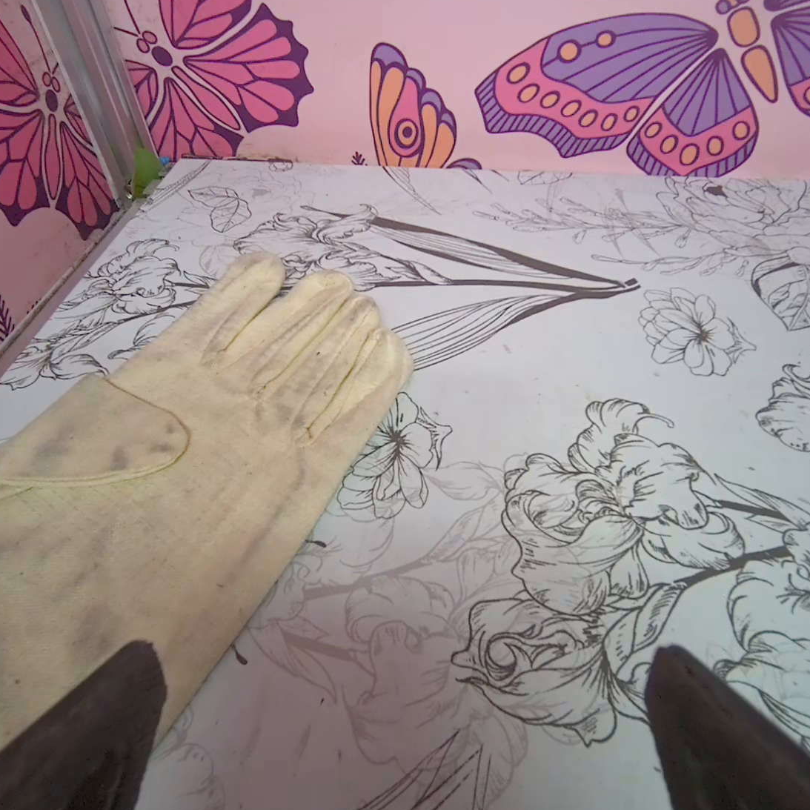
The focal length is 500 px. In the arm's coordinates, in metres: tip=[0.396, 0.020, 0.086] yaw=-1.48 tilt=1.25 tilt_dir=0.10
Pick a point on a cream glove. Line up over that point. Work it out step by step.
Cream glove: at (135, 517)
Where the gripper would land: (409, 759)
Gap right in the image ≈ -0.106 m
Gap up in the image ≈ 0.073 m
Image right, in the arm's axes = (cos(yaw), sin(yaw)) = (cos(-1.48), sin(-1.48)) = (0.091, -0.996)
Image up, in the arm's axes = (-sin(yaw), cos(yaw)) = (0.996, 0.091)
Move = gap right × image right + gap up × image up = -0.106 × (0.091, -0.996) + 0.073 × (0.996, 0.091) = (0.063, 0.112) m
New position = tip + move = (0.396, 0.020) + (0.063, 0.112) = (0.459, 0.132) m
Distance to move = √(0.063² + 0.112²) = 0.129 m
Lined up before moving (within 0.02 m)? 0.129 ≥ 0.02, so no
